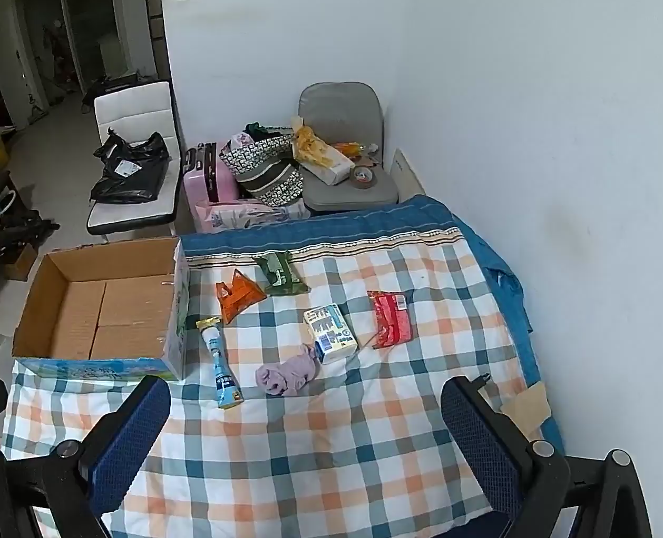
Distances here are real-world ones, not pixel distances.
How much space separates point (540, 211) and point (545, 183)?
0.06 metres

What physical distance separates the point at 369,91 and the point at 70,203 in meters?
2.08

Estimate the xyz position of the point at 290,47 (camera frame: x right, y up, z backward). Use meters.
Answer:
(-0.148, 0.926, -1.116)

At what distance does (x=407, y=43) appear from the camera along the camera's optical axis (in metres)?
1.05

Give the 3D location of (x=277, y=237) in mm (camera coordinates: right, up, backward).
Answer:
(-121, 72, -723)

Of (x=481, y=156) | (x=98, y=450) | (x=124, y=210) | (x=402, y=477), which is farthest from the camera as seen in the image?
(x=124, y=210)

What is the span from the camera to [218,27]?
0.98 metres

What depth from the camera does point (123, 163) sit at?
1.19 m

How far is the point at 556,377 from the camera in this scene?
54.1 centimetres

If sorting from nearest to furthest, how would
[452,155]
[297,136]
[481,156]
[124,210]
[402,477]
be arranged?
[402,477] → [481,156] → [452,155] → [124,210] → [297,136]

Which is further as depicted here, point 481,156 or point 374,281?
point 481,156

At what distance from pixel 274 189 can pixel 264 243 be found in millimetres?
651

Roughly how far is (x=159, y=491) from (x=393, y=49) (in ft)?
5.29

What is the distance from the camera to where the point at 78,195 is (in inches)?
70.83

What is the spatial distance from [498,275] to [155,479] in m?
0.81

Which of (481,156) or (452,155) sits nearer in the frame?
(481,156)

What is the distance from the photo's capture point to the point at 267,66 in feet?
3.84

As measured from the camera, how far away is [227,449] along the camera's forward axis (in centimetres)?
43.5

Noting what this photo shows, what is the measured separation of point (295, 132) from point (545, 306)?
1178 mm

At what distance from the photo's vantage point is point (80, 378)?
439 mm

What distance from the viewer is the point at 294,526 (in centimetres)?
37.6

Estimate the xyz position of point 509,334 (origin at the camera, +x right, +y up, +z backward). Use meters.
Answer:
(0.385, -0.134, -0.613)
